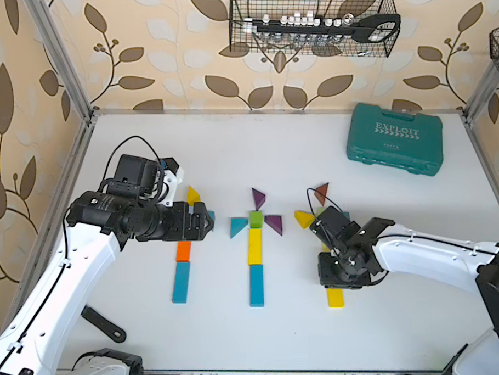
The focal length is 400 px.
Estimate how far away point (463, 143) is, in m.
1.162
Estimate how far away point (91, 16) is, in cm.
102.7
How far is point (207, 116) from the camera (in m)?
1.220
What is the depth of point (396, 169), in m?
1.071
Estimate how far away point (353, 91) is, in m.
1.196
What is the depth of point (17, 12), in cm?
94.0
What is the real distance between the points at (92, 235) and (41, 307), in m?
0.099
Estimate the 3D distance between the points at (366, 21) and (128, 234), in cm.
61.0
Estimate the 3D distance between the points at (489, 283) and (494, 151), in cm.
84.6
